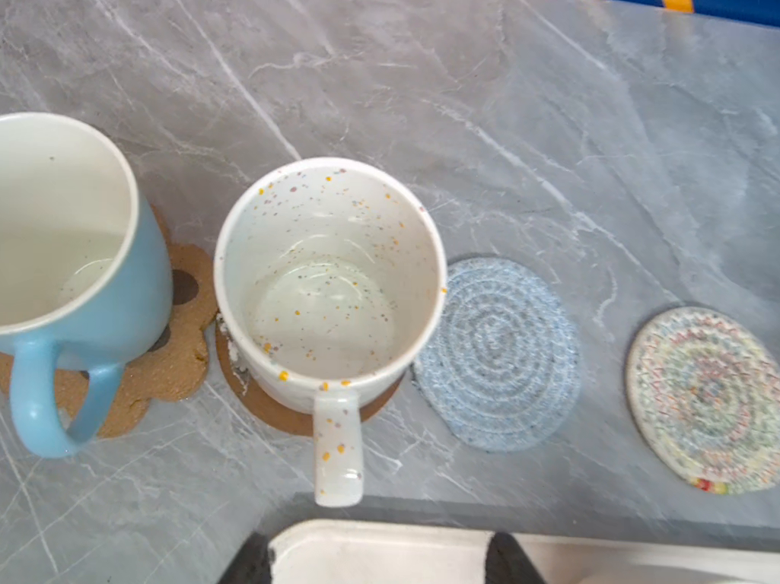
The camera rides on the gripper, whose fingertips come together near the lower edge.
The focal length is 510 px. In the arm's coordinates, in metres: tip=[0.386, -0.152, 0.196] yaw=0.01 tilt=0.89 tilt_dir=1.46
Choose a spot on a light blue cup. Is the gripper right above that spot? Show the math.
Light blue cup: at (20, 245)
Where the gripper would land: (320, 536)
Error right in the picture ≈ -0.144 m
Error up in the picture ≈ 0.114 m
Picture right, in the arm's axes = (cos(yaw), sin(yaw)) = (cos(0.01), sin(0.01)) = (1.000, 0.010)
Picture up, in the arm's axes = (-sin(yaw), cos(yaw)) = (-0.010, 1.000)
Move = error right × picture right + error up × picture up = -0.144 × (1.000, 0.010) + 0.114 × (-0.010, 1.000) = (-0.145, 0.113) m
New position = tip + move = (0.386, -0.152) + (-0.145, 0.113) = (0.241, -0.039) m
Distance to move = √((-0.145)² + 0.113²) = 0.184 m
Lined up (within 0.02 m)? 0.184 ≥ 0.02, so no
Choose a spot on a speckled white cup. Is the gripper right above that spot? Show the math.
Speckled white cup: at (330, 251)
Where the gripper would land: (320, 536)
Error right in the picture ≈ -0.003 m
Error up in the picture ≈ 0.130 m
Picture right, in the arm's axes = (cos(yaw), sin(yaw)) = (cos(0.01), sin(0.01)) = (1.000, 0.010)
Picture up, in the arm's axes = (-sin(yaw), cos(yaw)) = (-0.010, 1.000)
Move = error right × picture right + error up × picture up = -0.003 × (1.000, 0.010) + 0.130 × (-0.010, 1.000) = (-0.004, 0.130) m
New position = tip + move = (0.386, -0.152) + (-0.004, 0.130) = (0.382, -0.022) m
Distance to move = √((-0.004)² + 0.130²) = 0.130 m
Lined up (within 0.02 m)? 0.130 ≥ 0.02, so no
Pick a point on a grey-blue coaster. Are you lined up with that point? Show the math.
Grey-blue coaster: at (498, 374)
Where the gripper would land: (320, 536)
Error right in the picture ≈ 0.098 m
Error up in the picture ≈ 0.078 m
Picture right, in the arm's axes = (cos(yaw), sin(yaw)) = (cos(0.01), sin(0.01)) = (1.000, 0.010)
Picture up, in the arm's axes = (-sin(yaw), cos(yaw)) = (-0.010, 1.000)
Move = error right × picture right + error up × picture up = 0.098 × (1.000, 0.010) + 0.078 × (-0.010, 1.000) = (0.097, 0.079) m
New position = tip + move = (0.386, -0.152) + (0.097, 0.079) = (0.483, -0.073) m
Distance to move = √(0.097² + 0.079²) = 0.125 m
Lined up (within 0.02 m)? 0.125 ≥ 0.02, so no
